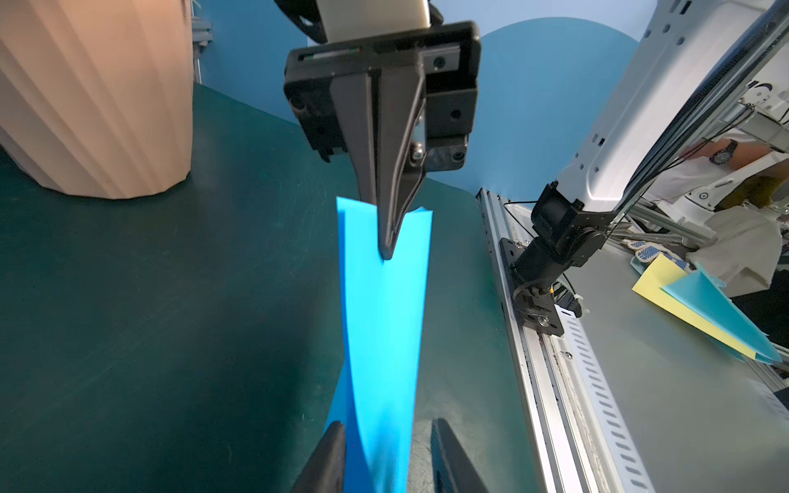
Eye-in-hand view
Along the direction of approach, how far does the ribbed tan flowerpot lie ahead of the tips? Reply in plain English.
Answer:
Close to 19.5cm.
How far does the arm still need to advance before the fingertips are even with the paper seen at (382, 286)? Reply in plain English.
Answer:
Approximately 3.6cm.
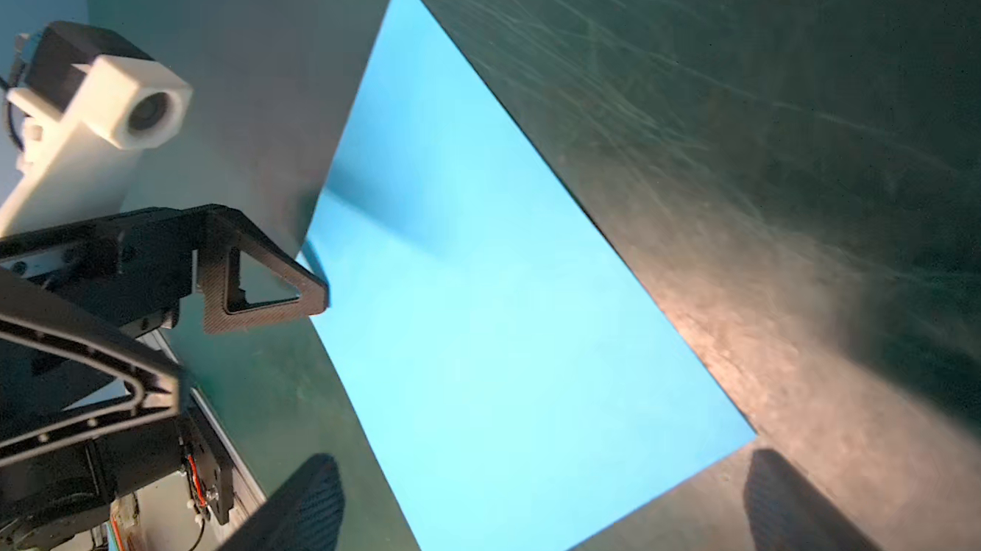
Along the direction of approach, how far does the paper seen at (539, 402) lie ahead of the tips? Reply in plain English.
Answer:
Close to 7.1cm.
